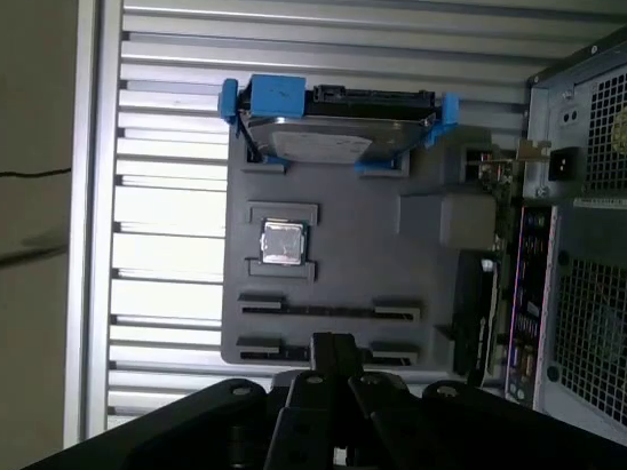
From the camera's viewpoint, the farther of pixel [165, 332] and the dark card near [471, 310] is pixel [165, 332].
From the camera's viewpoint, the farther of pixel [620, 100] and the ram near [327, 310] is the ram near [327, 310].
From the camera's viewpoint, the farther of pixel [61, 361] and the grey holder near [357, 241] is pixel [61, 361].
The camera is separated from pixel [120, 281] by 37.7 centimetres.
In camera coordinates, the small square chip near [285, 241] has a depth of 36.0 centimetres.
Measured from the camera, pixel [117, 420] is 38.5 centimetres away.
